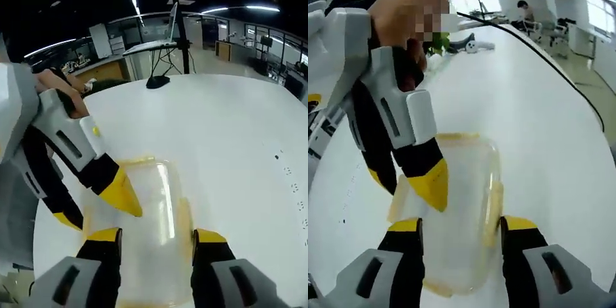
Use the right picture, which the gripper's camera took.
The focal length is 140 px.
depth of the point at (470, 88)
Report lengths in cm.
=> 34.3 cm
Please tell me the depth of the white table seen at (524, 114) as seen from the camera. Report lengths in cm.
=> 24.9 cm
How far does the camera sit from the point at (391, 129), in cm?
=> 8.1 cm
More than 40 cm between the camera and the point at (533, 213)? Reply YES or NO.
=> NO
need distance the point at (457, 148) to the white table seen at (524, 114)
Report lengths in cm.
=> 15.0 cm
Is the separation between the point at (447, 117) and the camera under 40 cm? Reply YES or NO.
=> YES
